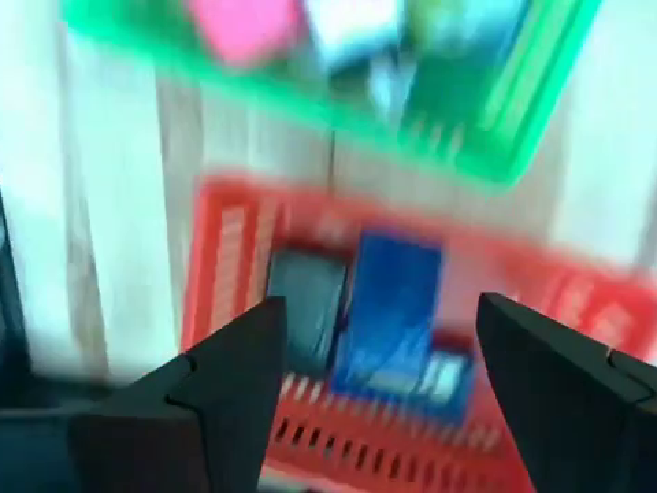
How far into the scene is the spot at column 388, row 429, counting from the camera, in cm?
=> 19.7cm or so.
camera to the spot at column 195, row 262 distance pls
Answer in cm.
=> Depth: 15.8cm.
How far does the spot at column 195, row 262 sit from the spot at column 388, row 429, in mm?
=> About 111mm.
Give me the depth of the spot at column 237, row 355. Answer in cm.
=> About 7.6cm.
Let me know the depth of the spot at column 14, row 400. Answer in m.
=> That's 0.262m.
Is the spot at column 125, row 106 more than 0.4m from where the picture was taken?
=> no
